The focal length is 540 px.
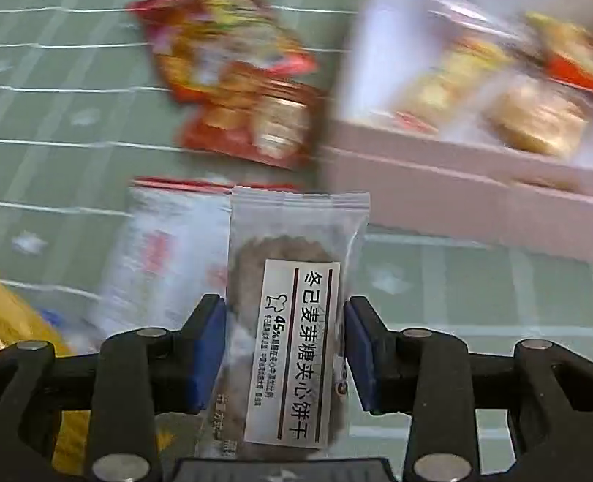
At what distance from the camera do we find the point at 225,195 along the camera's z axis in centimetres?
27.3

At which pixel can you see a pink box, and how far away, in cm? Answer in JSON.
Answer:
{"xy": [532, 188], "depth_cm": 22.8}

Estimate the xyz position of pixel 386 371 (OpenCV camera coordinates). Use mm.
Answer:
(17, 24, 98)

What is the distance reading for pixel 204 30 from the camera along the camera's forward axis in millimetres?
349

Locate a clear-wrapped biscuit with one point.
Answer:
(286, 328)

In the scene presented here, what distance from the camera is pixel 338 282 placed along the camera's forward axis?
14.0 cm

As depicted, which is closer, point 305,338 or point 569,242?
point 305,338

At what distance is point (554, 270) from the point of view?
0.26 meters

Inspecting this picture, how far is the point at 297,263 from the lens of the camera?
0.14 meters

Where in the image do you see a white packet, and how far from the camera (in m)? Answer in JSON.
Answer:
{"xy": [165, 249], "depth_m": 0.252}

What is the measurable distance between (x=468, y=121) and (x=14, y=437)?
12.04 inches

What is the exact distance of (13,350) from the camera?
0.280 feet

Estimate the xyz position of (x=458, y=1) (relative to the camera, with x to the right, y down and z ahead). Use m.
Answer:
(0.115, -0.164, 0.341)

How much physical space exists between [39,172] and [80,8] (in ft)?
0.60

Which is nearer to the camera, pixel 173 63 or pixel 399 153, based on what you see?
pixel 399 153

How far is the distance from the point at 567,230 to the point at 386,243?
93mm

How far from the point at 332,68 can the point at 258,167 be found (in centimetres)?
9.7

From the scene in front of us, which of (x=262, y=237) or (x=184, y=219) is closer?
(x=262, y=237)

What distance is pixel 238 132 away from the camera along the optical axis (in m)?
0.30

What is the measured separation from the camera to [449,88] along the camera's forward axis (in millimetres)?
309
